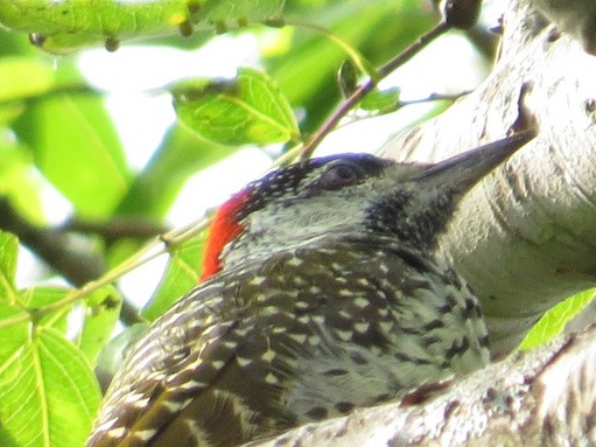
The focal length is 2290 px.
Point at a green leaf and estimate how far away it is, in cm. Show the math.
Location: (131, 15)
Opposite edges: (0, 21), (282, 9)
Apparent size = sqrt((282 - 0)**2 + (21 - 9)**2) = 282 px
Real size ~ 5.5 cm
Distance from the camera = focal length * real size / apparent size = 2290 * 5.5 / 282 = 44.7 cm
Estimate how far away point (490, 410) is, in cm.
32.8
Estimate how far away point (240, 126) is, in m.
0.505
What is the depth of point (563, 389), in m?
0.322
